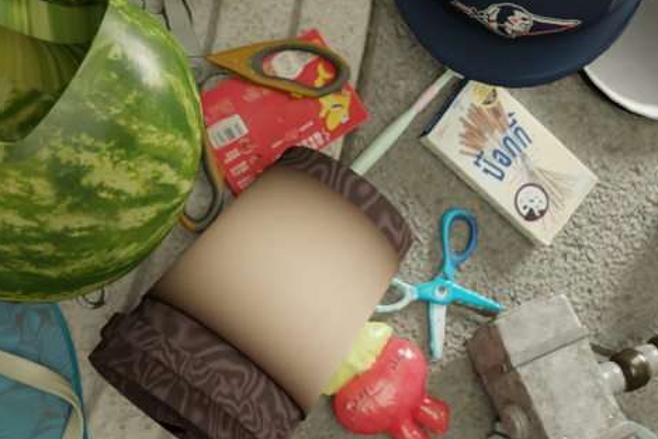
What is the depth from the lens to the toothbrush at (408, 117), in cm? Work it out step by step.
Opposite edges: (352, 171), (454, 71)
Real size parallel to the image plane ≈ 12.3 cm
Size in pixels = sqrt((454 - 352)^2 + (171 - 71)^2) = 143 px
Focal length ≈ 1290 px
Distance = focal length * real size / size in pixels = 1290 * 12.3 / 143 = 111.0 cm
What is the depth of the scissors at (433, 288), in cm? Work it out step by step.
Opposite edges: (464, 209), (376, 312)
Real size parallel to the image plane ≈ 11.9 cm
Size in pixels = sqrt((464 - 376)^2 + (312 - 209)^2) = 135 px
Distance = focal length * real size / size in pixels = 1290 * 11.9 / 135 = 113.7 cm
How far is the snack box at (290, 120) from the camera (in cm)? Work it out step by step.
Opposite edges: (214, 157), (352, 85)
Real size parallel to the image plane ≈ 12.9 cm
Size in pixels = sqrt((352 - 214)^2 + (157 - 85)^2) = 156 px
Distance = focal length * real size / size in pixels = 1290 * 12.9 / 156 = 106.7 cm
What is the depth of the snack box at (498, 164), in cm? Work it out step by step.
Opposite edges: (448, 102), (573, 214)
Real size parallel to the image plane ≈ 14.8 cm
Size in pixels = sqrt((573 - 448)^2 + (214 - 102)^2) = 168 px
Distance = focal length * real size / size in pixels = 1290 * 14.8 / 168 = 113.6 cm
